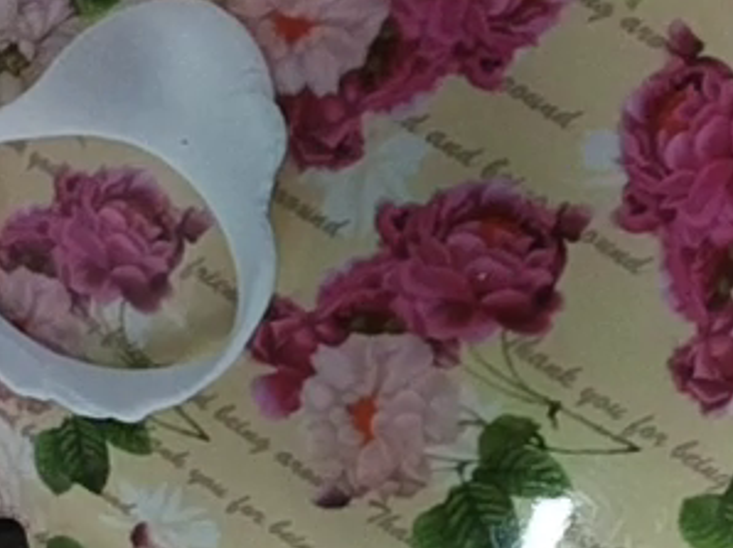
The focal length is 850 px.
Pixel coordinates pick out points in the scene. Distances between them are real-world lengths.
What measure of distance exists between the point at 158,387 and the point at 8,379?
39 millimetres

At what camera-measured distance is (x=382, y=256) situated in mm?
152

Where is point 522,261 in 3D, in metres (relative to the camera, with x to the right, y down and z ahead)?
(0.027, -0.002, 0.146)

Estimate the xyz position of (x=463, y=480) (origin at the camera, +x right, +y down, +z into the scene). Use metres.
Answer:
(0.018, 0.038, 0.153)

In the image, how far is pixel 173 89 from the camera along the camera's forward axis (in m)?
0.153

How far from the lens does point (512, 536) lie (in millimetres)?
152

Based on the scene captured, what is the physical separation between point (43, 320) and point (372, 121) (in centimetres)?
8.3

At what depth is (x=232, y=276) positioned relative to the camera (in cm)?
16.0

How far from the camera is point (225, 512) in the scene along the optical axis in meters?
0.168

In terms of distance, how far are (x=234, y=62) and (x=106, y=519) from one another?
0.102 m

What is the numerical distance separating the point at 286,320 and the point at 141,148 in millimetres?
44

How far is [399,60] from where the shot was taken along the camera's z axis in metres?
0.148

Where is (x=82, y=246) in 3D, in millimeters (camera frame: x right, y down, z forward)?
(-59, -6, 169)

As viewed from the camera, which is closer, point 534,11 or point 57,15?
point 534,11

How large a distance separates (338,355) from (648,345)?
0.056 m

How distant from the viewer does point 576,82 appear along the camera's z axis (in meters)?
0.140

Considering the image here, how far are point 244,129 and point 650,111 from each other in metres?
0.070

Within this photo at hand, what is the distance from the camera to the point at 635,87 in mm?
138

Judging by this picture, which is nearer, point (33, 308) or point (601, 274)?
point (601, 274)

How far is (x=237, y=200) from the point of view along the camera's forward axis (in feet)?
0.498
